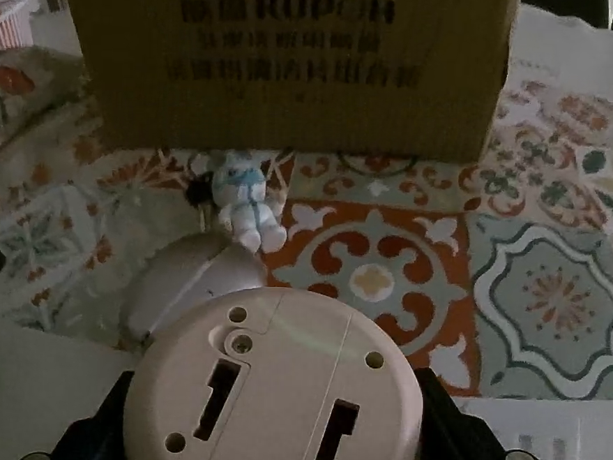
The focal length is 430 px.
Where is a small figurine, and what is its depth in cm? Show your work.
Pixel: (247, 213)
Endpoints: (223, 161), (267, 252)
Size in pixels = sqrt((267 - 223)**2 + (252 - 161)**2) = 101 px
Real size ~ 4.9 cm
Distance from the camera = focal length * real size / size in pixels = 430 * 4.9 / 101 = 20.9 cm
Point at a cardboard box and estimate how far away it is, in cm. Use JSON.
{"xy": [312, 14], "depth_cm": 17.5}
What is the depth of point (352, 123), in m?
0.222
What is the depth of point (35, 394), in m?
0.158
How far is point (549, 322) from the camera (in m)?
0.161
